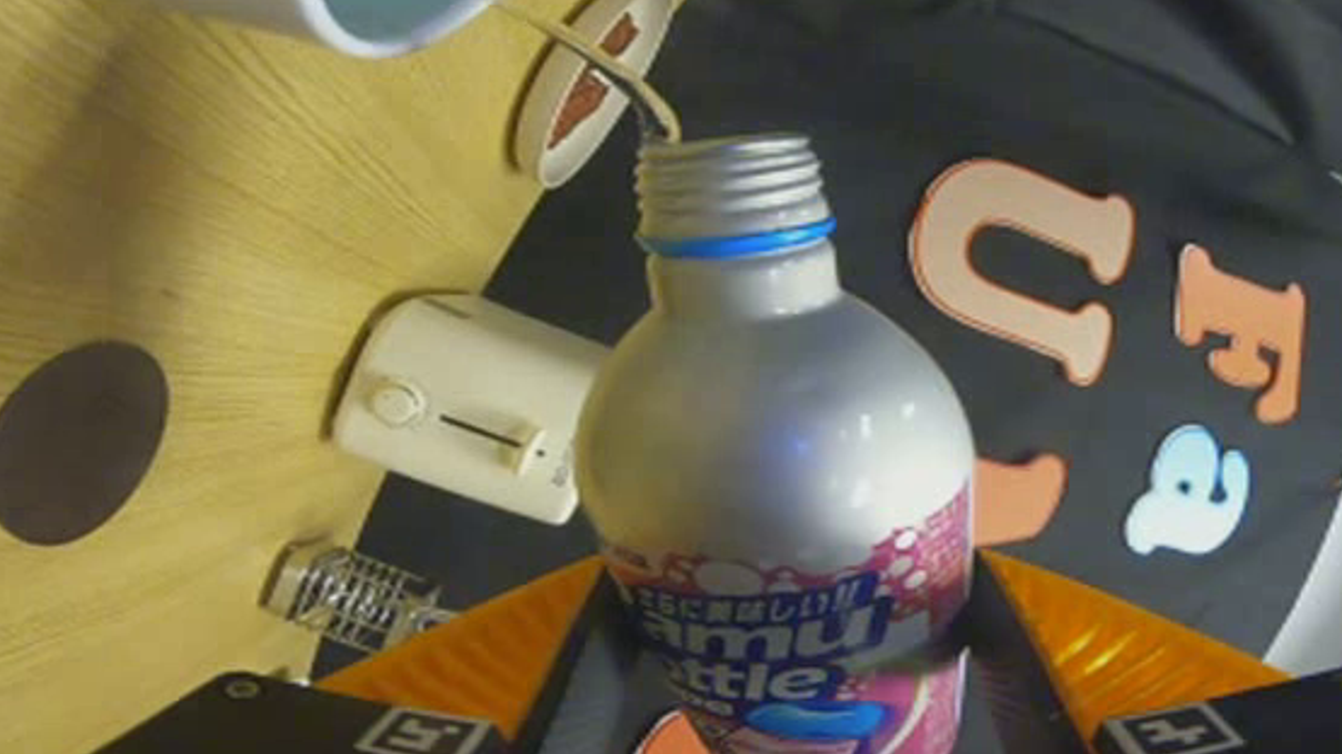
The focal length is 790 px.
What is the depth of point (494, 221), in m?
0.632
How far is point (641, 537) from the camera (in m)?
0.111
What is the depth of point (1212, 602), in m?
0.914
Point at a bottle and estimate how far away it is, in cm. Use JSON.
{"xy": [774, 441], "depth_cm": 10.5}
